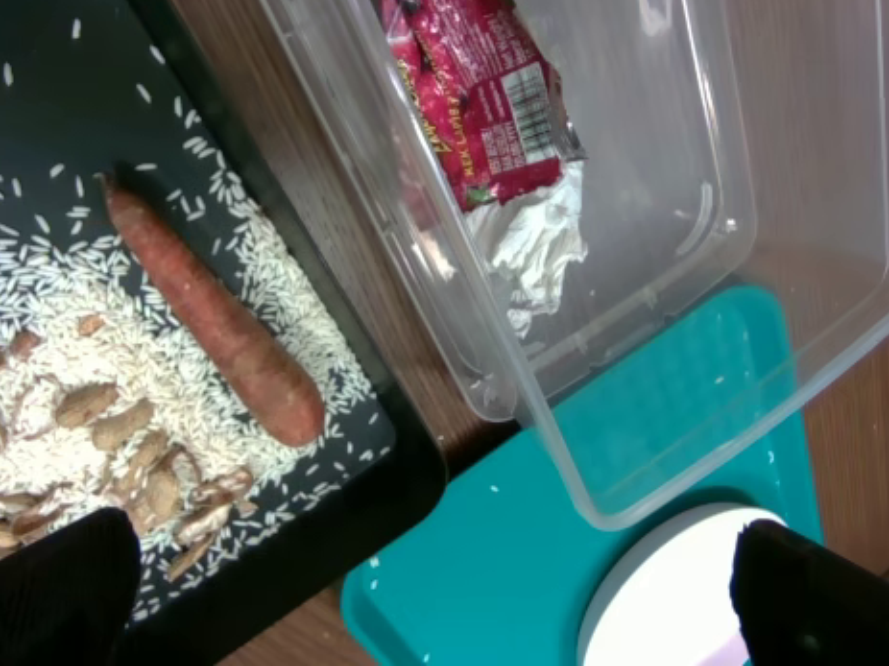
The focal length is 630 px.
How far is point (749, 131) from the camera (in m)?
0.313
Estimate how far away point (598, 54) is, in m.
0.282
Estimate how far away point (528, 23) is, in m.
0.266
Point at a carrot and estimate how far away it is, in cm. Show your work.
Position in the image: (271, 384)
Endpoints: (106, 199), (318, 437)
Span in pixels = √((318 - 106)² + (437 - 199)²) = 319 px
Real span ≈ 11.9 cm
Distance from the camera = focal length × real span / span in pixels = 630 × 11.9 / 319 = 23.5 cm
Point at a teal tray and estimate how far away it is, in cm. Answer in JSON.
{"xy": [471, 595], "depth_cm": 36.6}
